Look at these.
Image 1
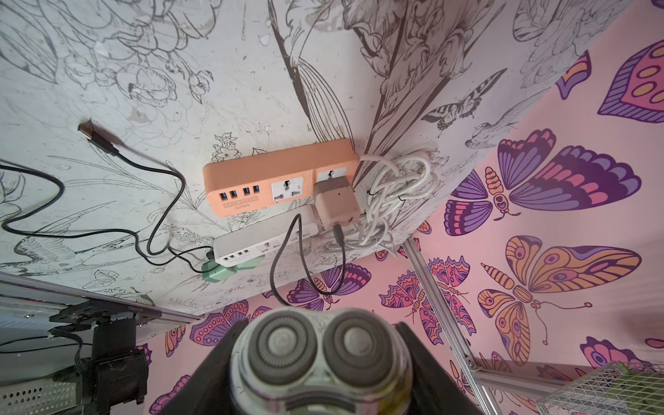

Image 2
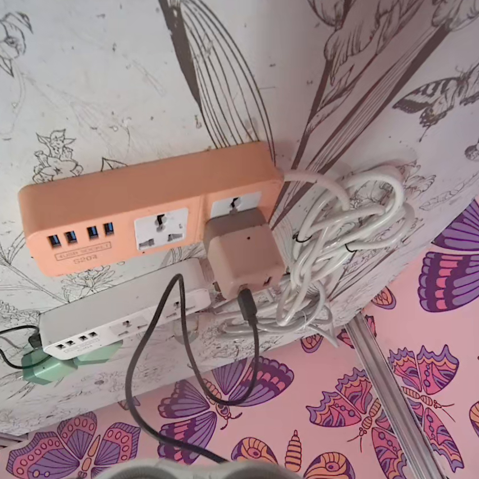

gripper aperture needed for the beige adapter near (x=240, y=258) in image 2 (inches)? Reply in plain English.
For the beige adapter near (x=240, y=258) in image 2, the width is 1.8 inches.
